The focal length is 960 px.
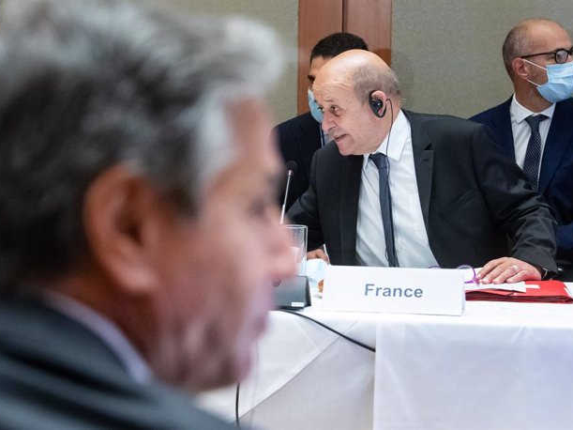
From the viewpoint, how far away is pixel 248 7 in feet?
13.7

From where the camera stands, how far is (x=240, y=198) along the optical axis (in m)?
0.50

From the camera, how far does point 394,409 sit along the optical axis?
168 centimetres

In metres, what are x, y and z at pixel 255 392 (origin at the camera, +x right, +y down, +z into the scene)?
(-0.06, 0.32, 1.70)

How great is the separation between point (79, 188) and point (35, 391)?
10cm

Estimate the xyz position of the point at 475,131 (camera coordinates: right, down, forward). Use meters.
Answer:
(0.55, -0.24, 2.79)

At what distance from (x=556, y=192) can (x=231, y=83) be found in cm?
298

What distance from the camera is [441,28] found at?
4044mm

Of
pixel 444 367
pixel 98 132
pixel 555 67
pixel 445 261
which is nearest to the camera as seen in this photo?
pixel 98 132

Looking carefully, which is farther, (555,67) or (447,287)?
(555,67)

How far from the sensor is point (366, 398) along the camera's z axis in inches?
68.0

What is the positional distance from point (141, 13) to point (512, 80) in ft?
11.2

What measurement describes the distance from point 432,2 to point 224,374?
12.1 ft

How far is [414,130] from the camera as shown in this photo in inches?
110

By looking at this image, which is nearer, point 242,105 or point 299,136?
point 242,105

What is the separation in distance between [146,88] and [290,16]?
12.3ft

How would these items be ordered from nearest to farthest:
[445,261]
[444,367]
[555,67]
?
1. [444,367]
2. [445,261]
3. [555,67]

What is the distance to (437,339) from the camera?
1.69 meters

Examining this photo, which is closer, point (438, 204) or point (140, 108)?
point (140, 108)

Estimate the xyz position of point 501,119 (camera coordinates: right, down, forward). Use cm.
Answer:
(79, -35, 352)

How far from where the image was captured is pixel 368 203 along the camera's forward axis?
2.77 metres

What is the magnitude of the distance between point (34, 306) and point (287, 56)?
8.5 inches

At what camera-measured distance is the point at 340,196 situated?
2.81 metres
